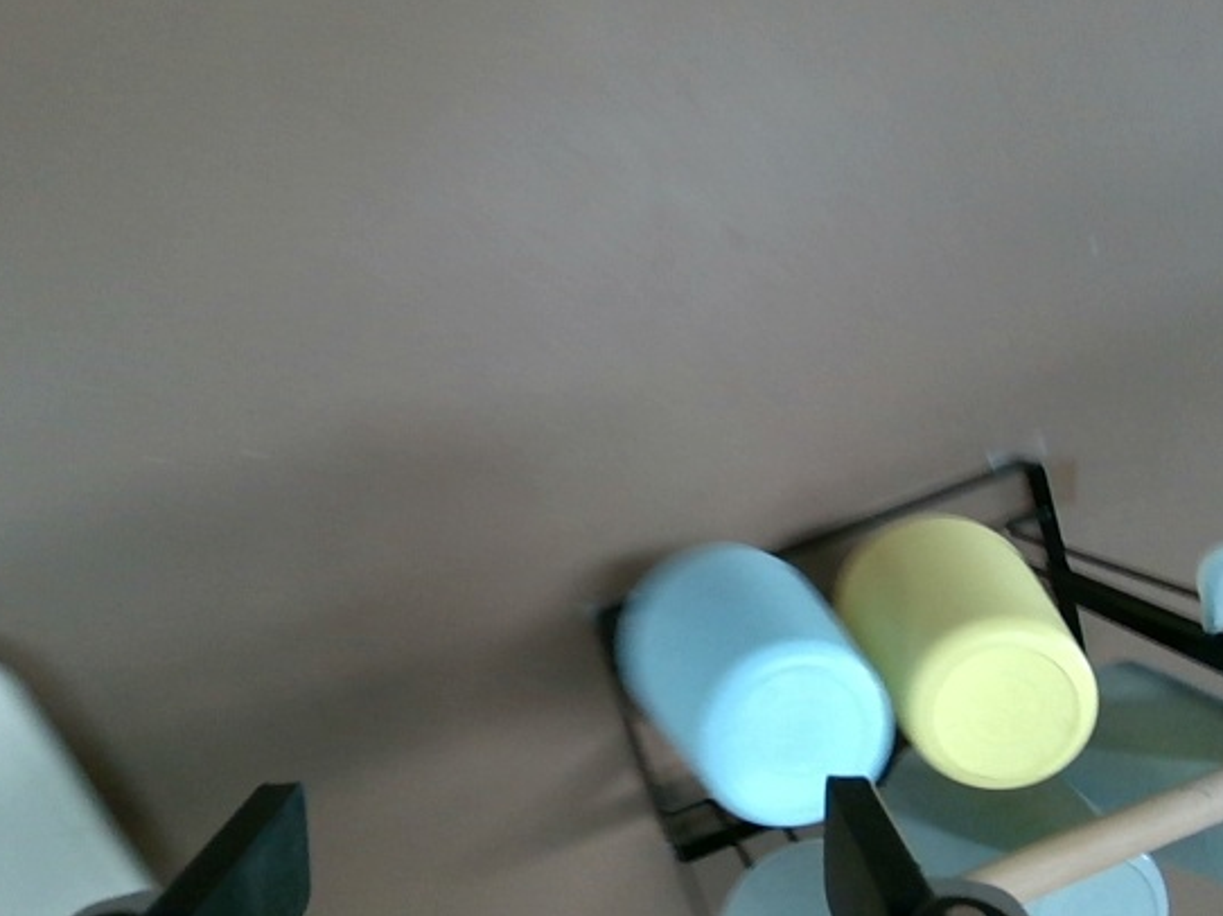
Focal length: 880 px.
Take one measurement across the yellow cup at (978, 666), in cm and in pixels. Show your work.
True size ≈ 9.7 cm
Edges: (900, 524), (1042, 780)
Size in pixels = √((1042 − 900)² + (780 − 524)²) = 293 px
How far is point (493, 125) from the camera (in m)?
0.37
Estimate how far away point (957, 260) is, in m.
0.41
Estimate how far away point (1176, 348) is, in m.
0.44
